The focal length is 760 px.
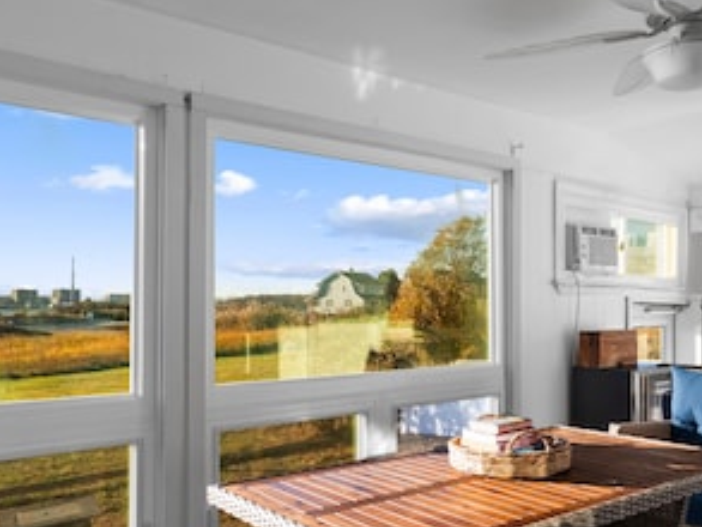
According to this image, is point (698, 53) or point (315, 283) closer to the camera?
point (698, 53)

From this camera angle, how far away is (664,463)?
2214mm

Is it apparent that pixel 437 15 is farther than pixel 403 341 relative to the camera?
No

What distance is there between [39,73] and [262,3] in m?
0.82

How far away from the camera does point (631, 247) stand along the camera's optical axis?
5.13 m

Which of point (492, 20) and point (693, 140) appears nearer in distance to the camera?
point (492, 20)

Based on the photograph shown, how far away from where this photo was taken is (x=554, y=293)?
444cm

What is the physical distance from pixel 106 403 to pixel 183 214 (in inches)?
30.5

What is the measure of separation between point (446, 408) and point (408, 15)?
1.97 m

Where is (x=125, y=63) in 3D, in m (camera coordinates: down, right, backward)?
(-0.74, -0.82, -3.03)

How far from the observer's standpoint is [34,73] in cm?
284

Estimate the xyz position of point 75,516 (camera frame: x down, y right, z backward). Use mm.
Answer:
(912, -970, -2858)

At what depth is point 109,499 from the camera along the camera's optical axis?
299cm

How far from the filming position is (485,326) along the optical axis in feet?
13.8

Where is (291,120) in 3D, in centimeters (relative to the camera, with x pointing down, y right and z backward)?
(-62, -24, -343)

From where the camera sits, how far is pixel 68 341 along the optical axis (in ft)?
9.77

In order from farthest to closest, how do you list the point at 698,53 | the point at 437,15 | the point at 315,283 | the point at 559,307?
the point at 559,307
the point at 315,283
the point at 437,15
the point at 698,53

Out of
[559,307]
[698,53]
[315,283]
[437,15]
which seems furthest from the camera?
[559,307]

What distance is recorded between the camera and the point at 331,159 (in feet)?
12.1

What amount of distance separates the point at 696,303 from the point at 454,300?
2.54m

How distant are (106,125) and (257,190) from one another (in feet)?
2.16

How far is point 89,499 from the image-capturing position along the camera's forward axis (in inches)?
115

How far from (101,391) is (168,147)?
3.17 ft
